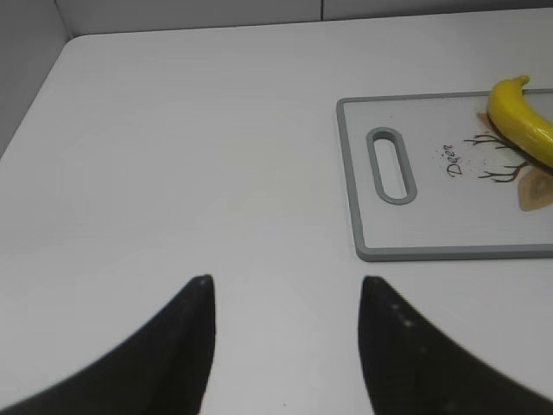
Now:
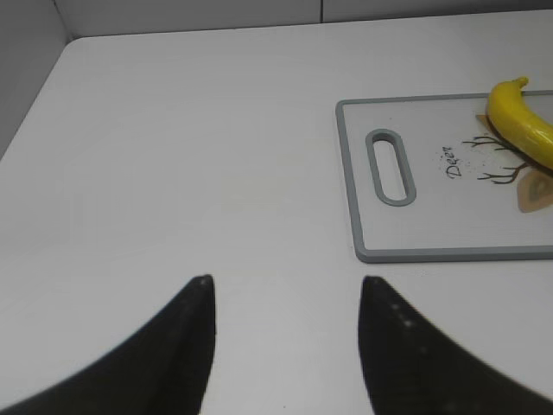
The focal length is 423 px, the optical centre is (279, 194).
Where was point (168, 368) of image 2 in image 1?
on the gripper
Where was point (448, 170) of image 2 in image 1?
[449, 169]
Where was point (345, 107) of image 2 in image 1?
[345, 105]
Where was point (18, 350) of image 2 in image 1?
[18, 348]
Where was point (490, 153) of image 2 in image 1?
[491, 151]
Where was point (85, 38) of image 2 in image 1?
[85, 36]
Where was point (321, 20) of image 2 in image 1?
[322, 18]
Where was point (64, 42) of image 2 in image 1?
[64, 40]
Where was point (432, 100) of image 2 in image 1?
[433, 99]
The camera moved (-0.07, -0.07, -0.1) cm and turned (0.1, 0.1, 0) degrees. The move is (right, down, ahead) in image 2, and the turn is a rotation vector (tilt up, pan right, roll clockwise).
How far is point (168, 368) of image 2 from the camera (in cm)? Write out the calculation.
In image 1: it moves with the camera, so can't triangulate
Depth ≈ 7.8 cm
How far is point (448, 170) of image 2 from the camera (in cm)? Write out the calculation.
In image 1: (449, 169)
Lens distortion: small
With the camera's turn undone = (449, 169) rotated by (-0.1, -0.1, 0) degrees = (448, 170)
Shift in x = 448 - 448 = 0 px, too small to triangulate
Depth ≈ 44.7 cm
